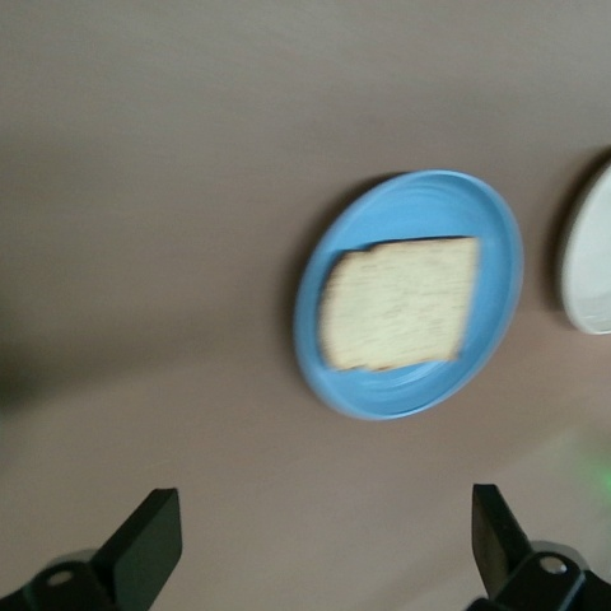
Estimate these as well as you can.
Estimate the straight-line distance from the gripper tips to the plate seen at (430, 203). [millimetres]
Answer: 257 millimetres
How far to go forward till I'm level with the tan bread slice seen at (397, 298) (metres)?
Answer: 0.214 metres
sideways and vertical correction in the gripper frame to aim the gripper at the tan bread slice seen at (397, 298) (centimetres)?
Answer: right: 3.8 centimetres / up: 5.3 centimetres
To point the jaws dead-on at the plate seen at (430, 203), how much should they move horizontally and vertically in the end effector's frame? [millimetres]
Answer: right: 62 millimetres / up: 124 millimetres
